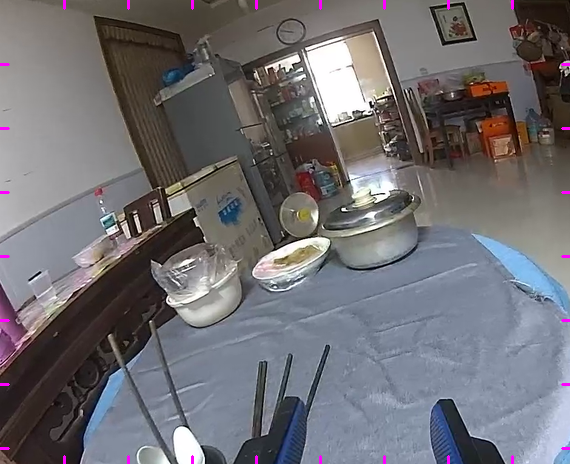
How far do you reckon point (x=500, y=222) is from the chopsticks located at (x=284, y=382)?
~2.1 meters
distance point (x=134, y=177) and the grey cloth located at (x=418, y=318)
Somewhere around 2.6 meters.
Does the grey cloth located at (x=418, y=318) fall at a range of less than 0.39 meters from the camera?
No
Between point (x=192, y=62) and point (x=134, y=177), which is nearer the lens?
That would be point (x=134, y=177).
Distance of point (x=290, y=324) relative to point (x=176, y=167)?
2.9 meters or so.
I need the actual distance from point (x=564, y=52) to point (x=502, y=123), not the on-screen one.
The distance is about 1.8 meters.
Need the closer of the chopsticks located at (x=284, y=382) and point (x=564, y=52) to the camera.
Pretty sure it's the chopsticks located at (x=284, y=382).
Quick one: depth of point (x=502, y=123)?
Roughly 3.6 meters.
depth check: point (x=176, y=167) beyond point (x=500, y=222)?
Yes
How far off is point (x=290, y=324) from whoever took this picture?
It's roughly 0.7 meters from the lens.
